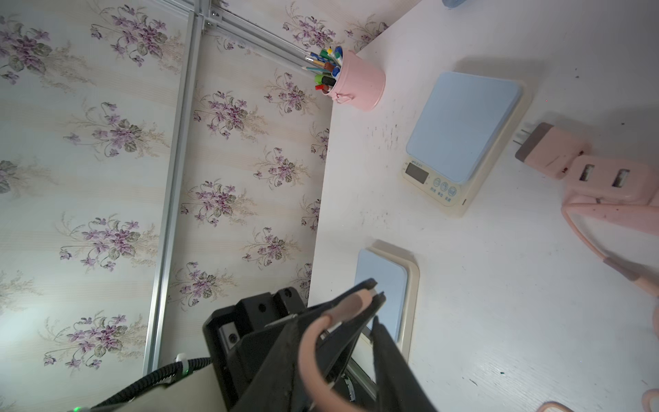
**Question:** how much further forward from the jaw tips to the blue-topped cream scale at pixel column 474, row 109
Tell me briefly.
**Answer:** About 263 mm along the axis.

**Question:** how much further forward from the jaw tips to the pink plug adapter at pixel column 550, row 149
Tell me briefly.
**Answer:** About 177 mm along the axis.

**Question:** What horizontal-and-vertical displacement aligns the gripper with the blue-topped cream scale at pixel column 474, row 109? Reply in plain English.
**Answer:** Needs 185 mm right and 57 mm up to point at the blue-topped cream scale at pixel column 474, row 109.

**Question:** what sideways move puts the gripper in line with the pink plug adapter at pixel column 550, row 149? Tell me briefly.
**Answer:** Probably 224 mm right.

